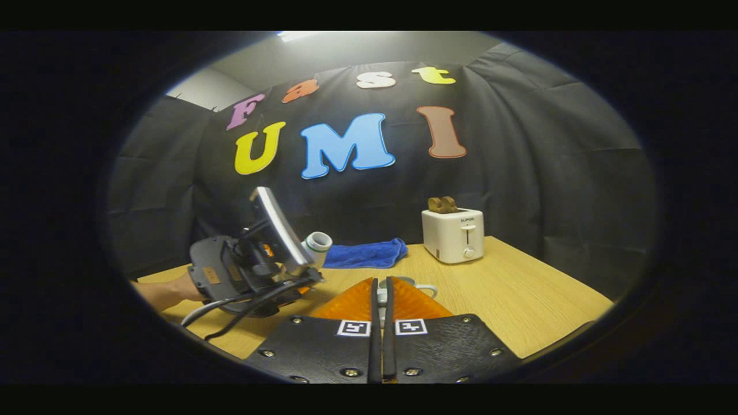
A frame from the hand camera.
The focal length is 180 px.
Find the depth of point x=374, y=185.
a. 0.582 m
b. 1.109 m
a
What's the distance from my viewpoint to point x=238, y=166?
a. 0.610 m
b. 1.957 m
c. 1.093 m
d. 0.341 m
a
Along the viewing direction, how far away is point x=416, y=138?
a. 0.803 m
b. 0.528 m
b
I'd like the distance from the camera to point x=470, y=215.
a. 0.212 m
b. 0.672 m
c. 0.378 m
c
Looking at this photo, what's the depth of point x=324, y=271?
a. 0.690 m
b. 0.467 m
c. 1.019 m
b
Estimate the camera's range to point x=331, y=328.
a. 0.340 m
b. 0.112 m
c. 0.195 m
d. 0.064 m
d
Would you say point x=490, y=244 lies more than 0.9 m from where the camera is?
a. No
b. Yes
a
